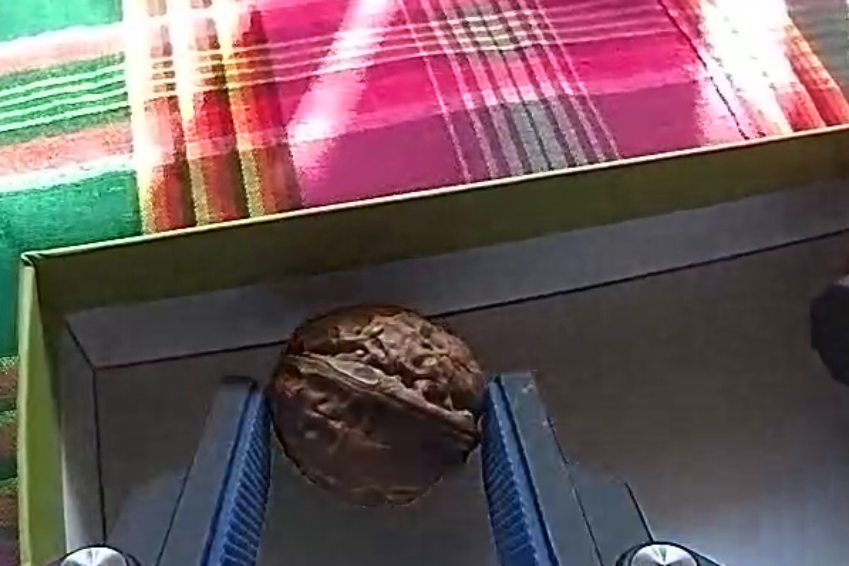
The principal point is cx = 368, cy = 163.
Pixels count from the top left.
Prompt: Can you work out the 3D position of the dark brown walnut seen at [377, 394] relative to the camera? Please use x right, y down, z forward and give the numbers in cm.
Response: (0.1, 2.9, 11.4)

